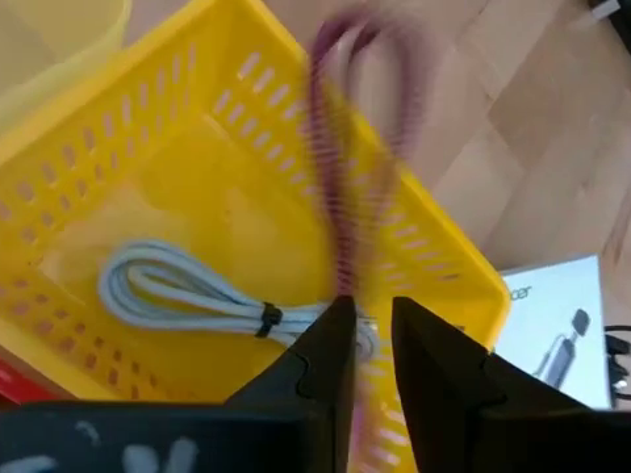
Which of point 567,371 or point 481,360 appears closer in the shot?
point 481,360

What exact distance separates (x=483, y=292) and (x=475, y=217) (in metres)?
0.090

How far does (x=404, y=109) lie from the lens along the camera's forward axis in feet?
0.761

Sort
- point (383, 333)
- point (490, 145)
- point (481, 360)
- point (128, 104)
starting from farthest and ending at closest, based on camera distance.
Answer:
point (490, 145), point (383, 333), point (128, 104), point (481, 360)

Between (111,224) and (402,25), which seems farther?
(402,25)

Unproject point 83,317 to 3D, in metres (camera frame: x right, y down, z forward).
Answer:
(-0.077, 0.027, 0.141)

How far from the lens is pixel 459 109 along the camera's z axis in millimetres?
254

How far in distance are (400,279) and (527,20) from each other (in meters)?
0.237

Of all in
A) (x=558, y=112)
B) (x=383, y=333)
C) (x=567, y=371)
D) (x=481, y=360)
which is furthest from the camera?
(x=558, y=112)

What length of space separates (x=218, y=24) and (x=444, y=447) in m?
0.129

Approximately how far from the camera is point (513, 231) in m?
0.262

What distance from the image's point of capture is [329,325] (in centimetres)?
8.6

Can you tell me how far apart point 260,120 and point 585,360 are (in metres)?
0.214

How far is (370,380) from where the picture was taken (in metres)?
0.173

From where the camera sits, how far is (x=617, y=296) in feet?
1.015

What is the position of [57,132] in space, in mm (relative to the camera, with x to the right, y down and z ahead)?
(-62, -25, 102)

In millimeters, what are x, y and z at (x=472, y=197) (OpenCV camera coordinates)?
(92, -23, 249)

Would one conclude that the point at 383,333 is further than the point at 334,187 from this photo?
Yes

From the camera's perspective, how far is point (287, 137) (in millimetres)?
163

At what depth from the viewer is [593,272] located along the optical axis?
23.5cm

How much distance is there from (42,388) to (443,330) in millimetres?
88

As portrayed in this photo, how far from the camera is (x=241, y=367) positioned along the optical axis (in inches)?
6.47

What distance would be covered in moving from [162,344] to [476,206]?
0.187m
